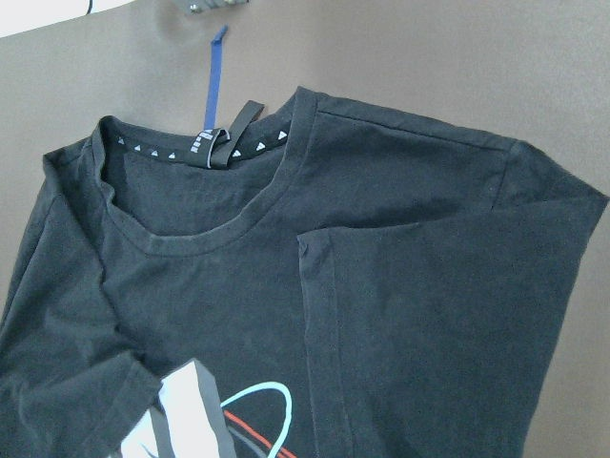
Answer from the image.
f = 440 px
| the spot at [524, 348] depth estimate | 239mm. |
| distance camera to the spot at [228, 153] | 339mm. |
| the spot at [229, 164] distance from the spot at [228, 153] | 9mm. |
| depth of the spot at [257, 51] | 340mm. |
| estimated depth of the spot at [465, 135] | 264mm. |
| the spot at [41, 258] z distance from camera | 414mm. |
